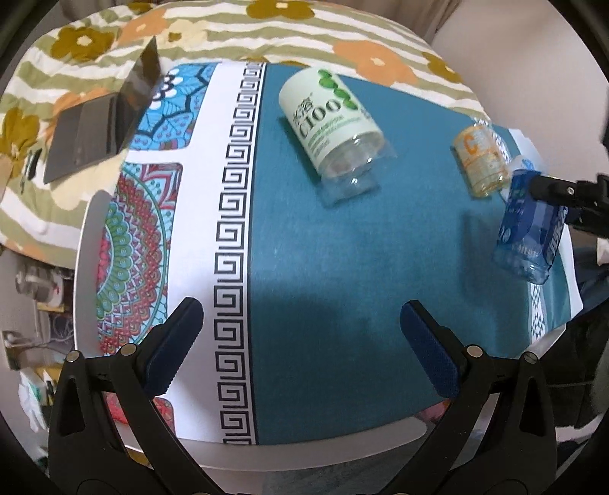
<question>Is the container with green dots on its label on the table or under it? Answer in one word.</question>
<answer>On</answer>
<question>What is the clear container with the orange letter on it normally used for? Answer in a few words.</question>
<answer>Holding a drink</answer>
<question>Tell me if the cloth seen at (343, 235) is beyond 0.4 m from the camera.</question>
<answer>no</answer>
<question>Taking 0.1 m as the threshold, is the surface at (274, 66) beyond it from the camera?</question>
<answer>yes</answer>
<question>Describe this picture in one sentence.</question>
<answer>A wrist or gripper camera looks down past two dark gripper fingers at a table with a blue and white patterned covering, where a white and green labelled container lies near a clear container with an orange letter, while another gripper holds a blue container at the right.</answer>
